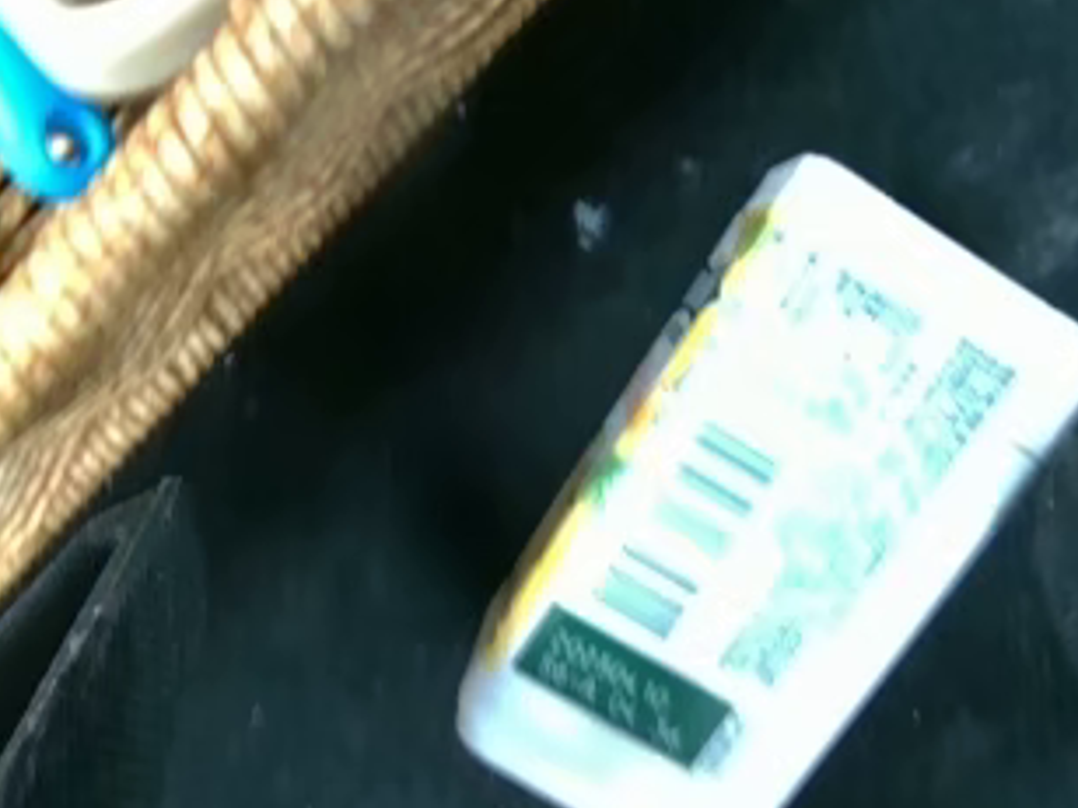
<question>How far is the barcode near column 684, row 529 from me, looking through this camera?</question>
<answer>That's 128 millimeters.</answer>
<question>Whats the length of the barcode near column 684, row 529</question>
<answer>close to 24 millimeters</answer>
